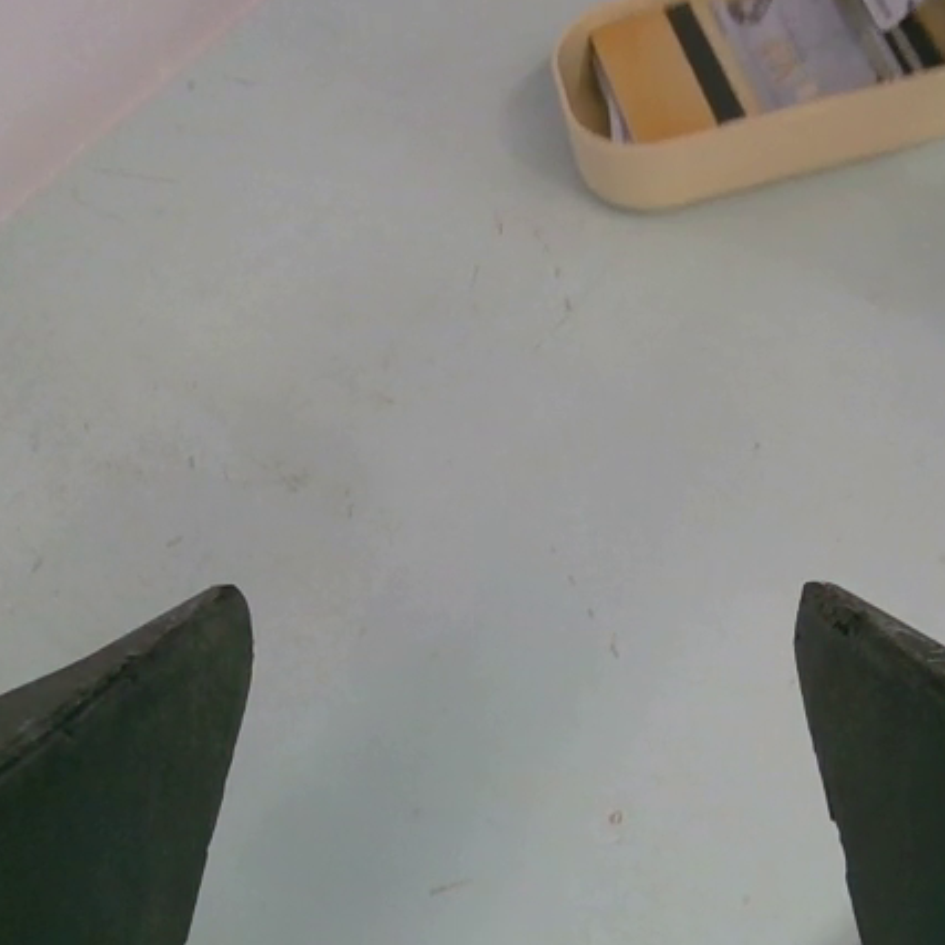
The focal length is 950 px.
Determine if the tan tray at x=764, y=147 is positioned left of the end effector.
(A) No
(B) Yes
A
What forward distance along the gripper's axis separates the fingertips from the tan tray at x=764, y=147?
(A) 547 millimetres
(B) 1080 millimetres
(C) 277 millimetres
C
